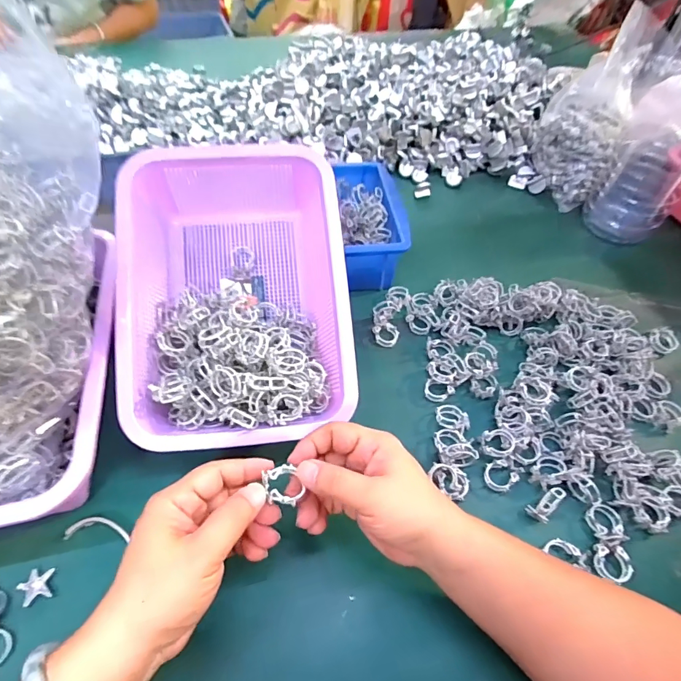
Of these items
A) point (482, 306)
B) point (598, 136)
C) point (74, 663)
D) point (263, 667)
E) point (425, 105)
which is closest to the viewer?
point (74, 663)

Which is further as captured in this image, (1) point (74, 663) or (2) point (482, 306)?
(2) point (482, 306)

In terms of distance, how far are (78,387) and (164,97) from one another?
59.2 centimetres

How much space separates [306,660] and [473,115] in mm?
740

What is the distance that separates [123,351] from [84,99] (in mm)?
526

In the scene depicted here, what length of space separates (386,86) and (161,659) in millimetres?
778

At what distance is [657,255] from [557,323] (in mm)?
236

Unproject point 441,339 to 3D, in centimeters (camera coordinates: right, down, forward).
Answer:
(11.1, -0.1, 47.6)

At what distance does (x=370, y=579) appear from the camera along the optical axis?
32.6cm

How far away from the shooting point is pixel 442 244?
634 millimetres

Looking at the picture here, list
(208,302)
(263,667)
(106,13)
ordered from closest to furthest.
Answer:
(263,667), (208,302), (106,13)

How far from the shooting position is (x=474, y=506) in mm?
372

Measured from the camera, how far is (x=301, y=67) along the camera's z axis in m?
0.728

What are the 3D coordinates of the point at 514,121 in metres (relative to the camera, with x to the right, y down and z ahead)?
(0.274, -0.346, 0.695)

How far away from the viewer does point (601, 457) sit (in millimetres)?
386

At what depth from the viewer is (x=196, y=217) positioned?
452 millimetres

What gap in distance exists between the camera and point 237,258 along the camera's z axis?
1.464ft

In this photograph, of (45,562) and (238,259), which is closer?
(45,562)

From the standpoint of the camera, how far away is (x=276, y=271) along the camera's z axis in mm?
451

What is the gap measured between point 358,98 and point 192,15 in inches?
82.06

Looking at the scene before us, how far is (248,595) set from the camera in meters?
0.323

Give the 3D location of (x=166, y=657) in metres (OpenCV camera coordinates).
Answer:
(-0.096, 0.175, 0.232)

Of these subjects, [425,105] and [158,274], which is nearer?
[158,274]
